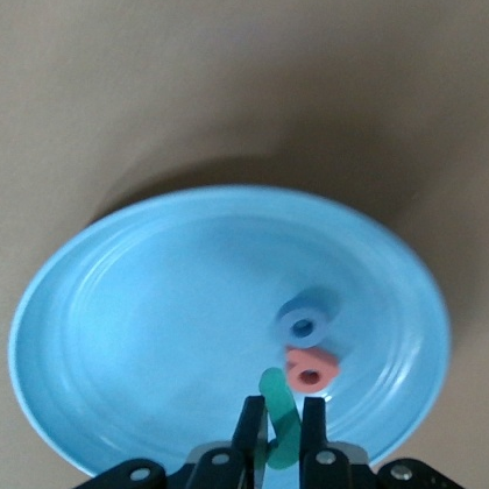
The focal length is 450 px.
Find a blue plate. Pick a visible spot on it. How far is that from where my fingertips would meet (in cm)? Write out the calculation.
Where the fingertips would meet: at (283, 422), depth ≈ 16.4 cm
Blue plate: at (147, 328), depth ≈ 21.3 cm
Ahead = object depth − fingertip depth = 21.3 − 16.4 = 4.9 cm
Right of the fingertips ≈ -6.8 cm
Down from the fingertips ≈ -2.6 cm
Straight-line distance = √(ahead² + right² + down²) = √(4.9² + (-6.8)² + (-2.6)²) = 8.8 cm
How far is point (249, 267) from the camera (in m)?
0.202
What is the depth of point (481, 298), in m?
0.232
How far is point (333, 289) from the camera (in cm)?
21.2
